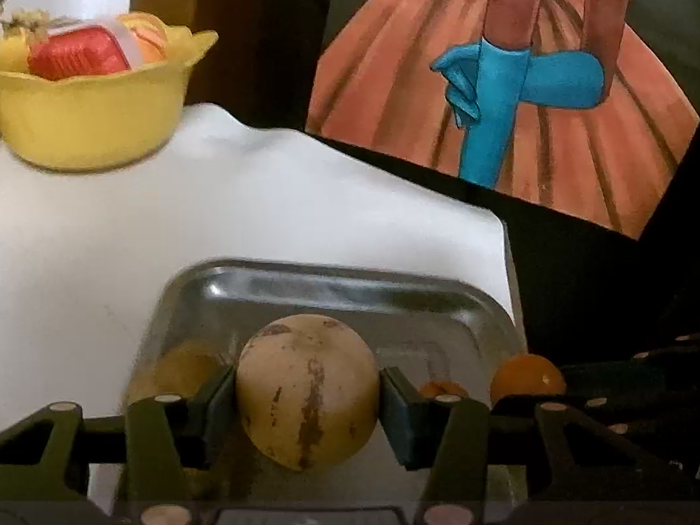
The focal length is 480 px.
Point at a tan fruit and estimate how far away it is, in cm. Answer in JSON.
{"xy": [305, 377], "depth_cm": 13.5}
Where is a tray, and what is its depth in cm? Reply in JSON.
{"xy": [431, 327], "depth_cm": 28.1}
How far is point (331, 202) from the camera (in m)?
0.397
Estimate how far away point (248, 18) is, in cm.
57.9
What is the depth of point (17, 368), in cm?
21.2
